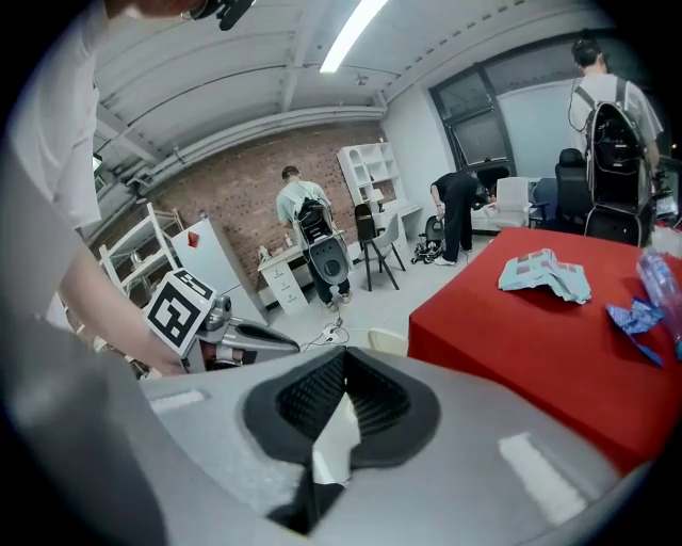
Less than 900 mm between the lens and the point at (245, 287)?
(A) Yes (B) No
B
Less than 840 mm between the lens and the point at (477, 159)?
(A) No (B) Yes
A
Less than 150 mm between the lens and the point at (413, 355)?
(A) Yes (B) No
B
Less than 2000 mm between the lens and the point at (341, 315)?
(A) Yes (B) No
A
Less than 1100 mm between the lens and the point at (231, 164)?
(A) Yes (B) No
B
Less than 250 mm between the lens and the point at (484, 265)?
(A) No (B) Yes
A
